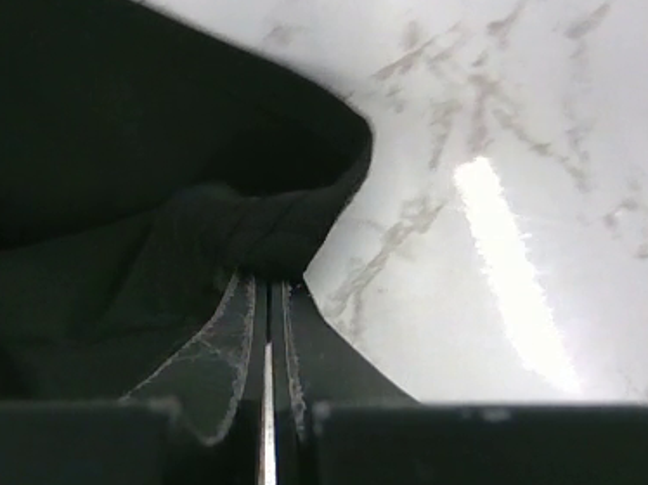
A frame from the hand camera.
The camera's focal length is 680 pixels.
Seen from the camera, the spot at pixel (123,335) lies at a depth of 25.4 centimetres.
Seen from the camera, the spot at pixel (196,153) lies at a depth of 24.6 centimetres.
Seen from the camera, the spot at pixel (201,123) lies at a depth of 24.5 centimetres.
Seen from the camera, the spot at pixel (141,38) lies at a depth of 24.3 centimetres.
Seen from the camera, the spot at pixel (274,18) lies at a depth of 24.5 centimetres.
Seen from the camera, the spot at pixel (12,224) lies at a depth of 25.6 centimetres.
